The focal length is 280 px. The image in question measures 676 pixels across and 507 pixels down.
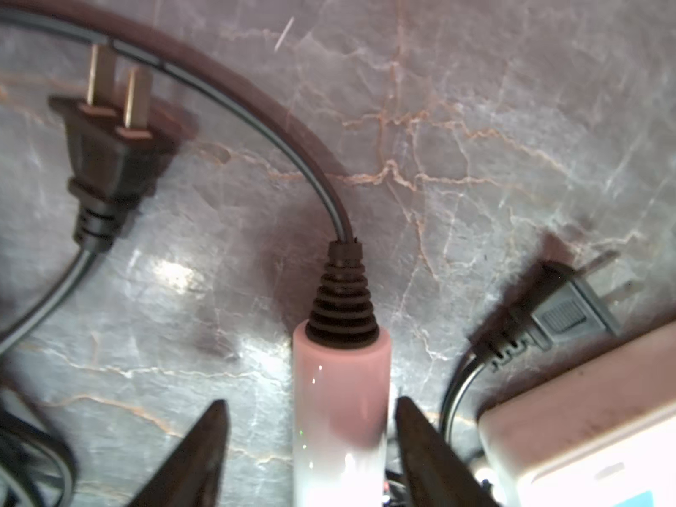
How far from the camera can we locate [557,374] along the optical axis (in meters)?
0.143

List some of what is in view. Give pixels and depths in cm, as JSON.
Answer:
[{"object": "grey marbled table", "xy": [524, 131], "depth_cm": 10.7}, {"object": "black two-pin plug", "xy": [106, 145], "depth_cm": 7.0}, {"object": "white T-shaped plastic blow dryer", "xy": [341, 385], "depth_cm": 8.6}]

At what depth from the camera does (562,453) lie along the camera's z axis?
11.6 centimetres

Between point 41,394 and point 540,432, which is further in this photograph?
point 540,432

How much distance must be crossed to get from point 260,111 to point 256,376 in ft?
0.307

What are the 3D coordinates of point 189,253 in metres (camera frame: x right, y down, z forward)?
(-0.053, 0.000, 0.096)

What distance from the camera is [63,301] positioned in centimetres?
9.1

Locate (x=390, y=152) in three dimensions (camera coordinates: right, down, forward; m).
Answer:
(0.017, -0.033, 0.100)

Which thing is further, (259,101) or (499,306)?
(499,306)

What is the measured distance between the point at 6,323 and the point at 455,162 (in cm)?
16.9

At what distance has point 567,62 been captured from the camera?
0.339 feet

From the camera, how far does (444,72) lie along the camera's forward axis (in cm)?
9.7

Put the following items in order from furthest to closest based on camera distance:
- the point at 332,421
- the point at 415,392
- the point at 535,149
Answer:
the point at 415,392, the point at 535,149, the point at 332,421

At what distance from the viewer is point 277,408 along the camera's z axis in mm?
120

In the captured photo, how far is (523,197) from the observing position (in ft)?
0.374

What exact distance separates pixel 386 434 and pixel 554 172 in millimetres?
108

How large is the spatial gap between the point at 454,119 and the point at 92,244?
0.124 m

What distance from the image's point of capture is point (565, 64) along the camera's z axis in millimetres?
103
